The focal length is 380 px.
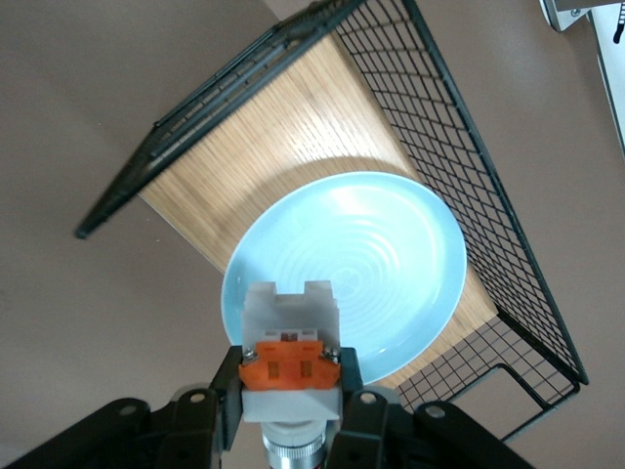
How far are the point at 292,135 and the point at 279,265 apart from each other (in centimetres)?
8.8

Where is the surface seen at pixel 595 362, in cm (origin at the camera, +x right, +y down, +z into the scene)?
(50.4, 22.2, 67.6)

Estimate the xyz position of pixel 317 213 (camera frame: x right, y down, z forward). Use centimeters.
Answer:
(0.2, -1.7, 25.6)

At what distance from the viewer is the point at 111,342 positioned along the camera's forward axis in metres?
0.44

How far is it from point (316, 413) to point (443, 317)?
196mm

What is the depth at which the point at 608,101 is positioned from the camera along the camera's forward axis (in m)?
0.46

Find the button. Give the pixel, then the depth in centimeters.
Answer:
(290,337), 14.4 centimeters

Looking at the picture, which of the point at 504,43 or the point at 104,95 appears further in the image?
the point at 504,43

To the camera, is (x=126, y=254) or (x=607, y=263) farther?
(x=607, y=263)

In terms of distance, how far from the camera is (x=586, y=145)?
0.48 m

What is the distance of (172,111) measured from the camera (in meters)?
0.36

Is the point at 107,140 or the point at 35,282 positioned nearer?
the point at 107,140

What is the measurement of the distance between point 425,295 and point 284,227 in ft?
0.44

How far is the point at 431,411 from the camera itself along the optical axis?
108mm

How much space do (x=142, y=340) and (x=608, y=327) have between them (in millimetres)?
740

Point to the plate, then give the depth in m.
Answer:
(371, 254), 0.282 m

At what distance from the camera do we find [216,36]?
1.116 feet

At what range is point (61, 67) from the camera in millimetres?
324

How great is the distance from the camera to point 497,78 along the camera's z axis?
0.42 m
